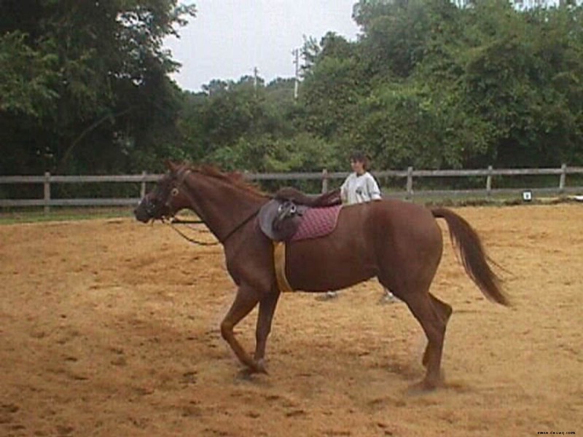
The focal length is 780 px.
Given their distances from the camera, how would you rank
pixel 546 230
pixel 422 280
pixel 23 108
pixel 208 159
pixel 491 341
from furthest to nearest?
pixel 208 159
pixel 23 108
pixel 546 230
pixel 491 341
pixel 422 280

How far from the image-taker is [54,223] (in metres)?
16.6

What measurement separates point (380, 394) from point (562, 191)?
62.9 feet

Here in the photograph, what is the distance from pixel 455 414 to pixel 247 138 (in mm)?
21594

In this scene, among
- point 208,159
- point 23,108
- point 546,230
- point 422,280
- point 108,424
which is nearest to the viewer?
point 108,424

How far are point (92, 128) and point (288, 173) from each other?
6.65 metres

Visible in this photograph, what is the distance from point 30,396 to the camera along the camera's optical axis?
5773 mm

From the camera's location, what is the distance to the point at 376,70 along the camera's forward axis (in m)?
31.6

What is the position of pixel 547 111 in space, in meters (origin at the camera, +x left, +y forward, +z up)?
(-9.01, 27.42, 3.78)

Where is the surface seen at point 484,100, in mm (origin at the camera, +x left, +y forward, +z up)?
(-6870, 27797, 4221)

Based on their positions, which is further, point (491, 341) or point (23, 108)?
point (23, 108)

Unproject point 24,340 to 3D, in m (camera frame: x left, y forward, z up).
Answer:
(2.60, 7.59, -1.19)

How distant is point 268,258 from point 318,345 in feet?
4.43

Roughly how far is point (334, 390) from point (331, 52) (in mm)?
28041

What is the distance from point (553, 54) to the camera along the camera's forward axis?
93.8 feet

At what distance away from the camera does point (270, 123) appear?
27.9 metres

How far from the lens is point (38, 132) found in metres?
23.3

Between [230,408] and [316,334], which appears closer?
[230,408]

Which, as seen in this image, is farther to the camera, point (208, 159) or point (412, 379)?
point (208, 159)

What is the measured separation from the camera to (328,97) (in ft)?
99.1

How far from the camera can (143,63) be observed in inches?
955

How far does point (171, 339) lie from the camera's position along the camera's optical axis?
7711mm

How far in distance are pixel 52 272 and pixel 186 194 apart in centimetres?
528
